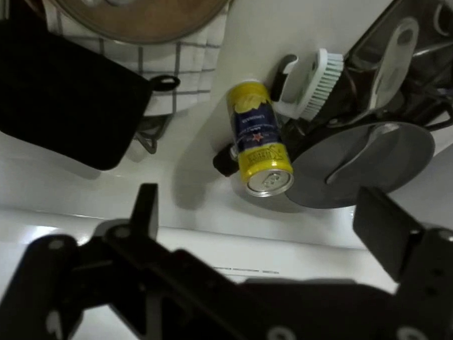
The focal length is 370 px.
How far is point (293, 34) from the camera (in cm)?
42.3
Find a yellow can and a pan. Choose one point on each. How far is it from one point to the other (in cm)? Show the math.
Yellow can: pixel (260, 129), depth: about 42.0 cm
Pan: pixel (390, 164), depth: about 55.5 cm
Offset in the image plane: about 22.7 cm
Depth offset = 55.5 - 42.0 = 13.5 cm
Total distance = sqrt(offset in the image plane^2 + depth offset^2) = sqrt(22.7^2 + 13.5^2) = 26.4 cm
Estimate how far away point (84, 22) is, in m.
0.338
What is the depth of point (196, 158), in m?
0.600
